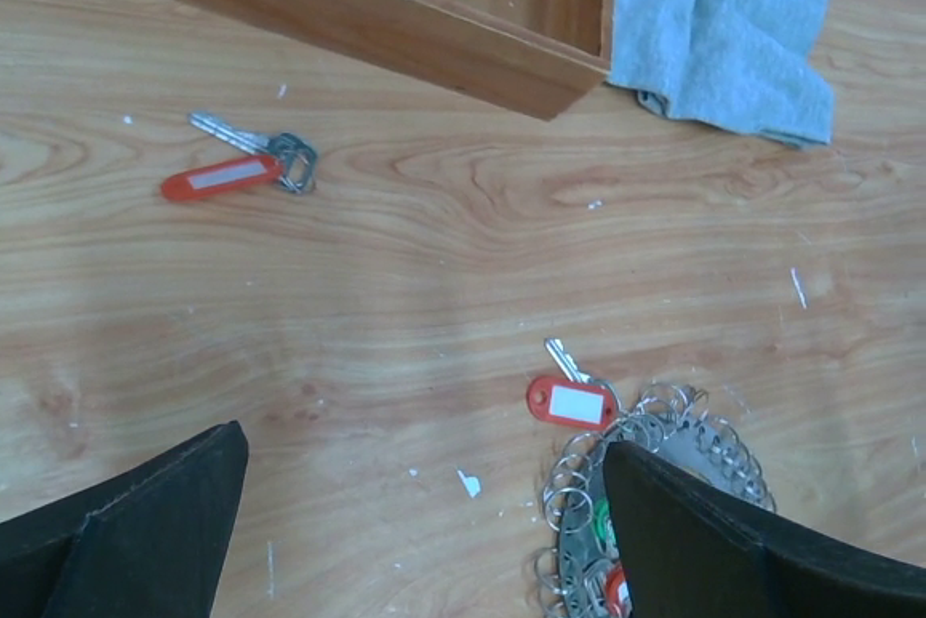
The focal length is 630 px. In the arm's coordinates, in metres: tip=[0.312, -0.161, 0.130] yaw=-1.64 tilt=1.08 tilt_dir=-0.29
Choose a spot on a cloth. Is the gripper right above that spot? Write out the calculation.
Cloth: at (710, 50)
Going straight down, the gripper lands at: (314, 455)
Gap right in the picture ~ 0.201 m
Gap up in the picture ~ 0.225 m
Picture right, in the arm's axes = (cos(yaw), sin(yaw)) = (cos(-1.64), sin(-1.64)) = (-0.069, -0.998)
Picture up, in the arm's axes = (-sin(yaw), cos(yaw)) = (0.998, -0.069)
Move = gap right * picture right + gap up * picture up = 0.201 * (-0.069, -0.998) + 0.225 * (0.998, -0.069) = (0.211, -0.216) m
Target = tip + move = (0.312, -0.161) + (0.211, -0.216) = (0.523, -0.377) m
Distance to move = sqrt(0.211**2 + (-0.216)**2) = 0.302 m
Lined up (within 0.02 m)? 0.302 >= 0.02, so no
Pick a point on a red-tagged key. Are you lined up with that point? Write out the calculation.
Red-tagged key: at (256, 170)
Going straight down, the gripper lands at: (314, 455)
Gap right in the picture ~ -0.033 m
Gap up in the picture ~ 0.114 m
Picture right, in the arm's axes = (cos(yaw), sin(yaw)) = (cos(-1.64), sin(-1.64)) = (-0.069, -0.998)
Picture up, in the arm's axes = (-sin(yaw), cos(yaw)) = (0.998, -0.069)
Move = gap right * picture right + gap up * picture up = -0.033 * (-0.069, -0.998) + 0.114 * (0.998, -0.069) = (0.116, 0.025) m
Target = tip + move = (0.312, -0.161) + (0.116, 0.025) = (0.428, -0.136) m
Distance to move = sqrt(0.116**2 + 0.025**2) = 0.119 m
Lined up (within 0.02 m)? 0.119 >= 0.02, so no
